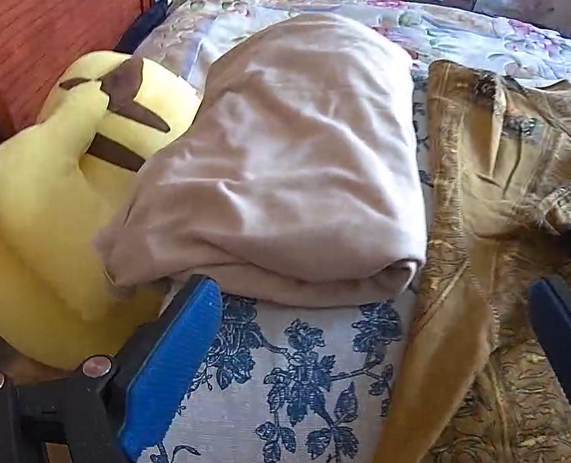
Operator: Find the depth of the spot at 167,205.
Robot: 21.4 cm
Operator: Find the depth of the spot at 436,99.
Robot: 31.1 cm
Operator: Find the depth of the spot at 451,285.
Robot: 20.1 cm
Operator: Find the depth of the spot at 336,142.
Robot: 22.5 cm
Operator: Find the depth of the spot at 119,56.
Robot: 45.5 cm
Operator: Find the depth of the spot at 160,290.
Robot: 21.6 cm
